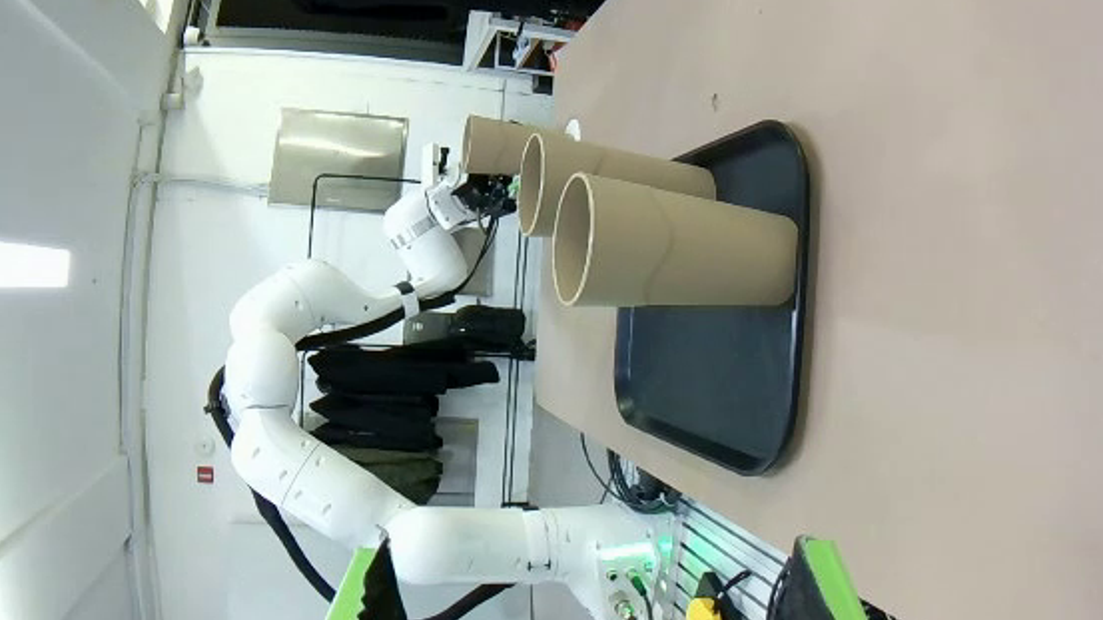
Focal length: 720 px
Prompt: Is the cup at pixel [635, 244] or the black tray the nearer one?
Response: The cup.

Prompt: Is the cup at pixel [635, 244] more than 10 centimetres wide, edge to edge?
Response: Nope.

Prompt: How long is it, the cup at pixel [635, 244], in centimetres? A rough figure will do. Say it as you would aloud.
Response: Seventeen centimetres.

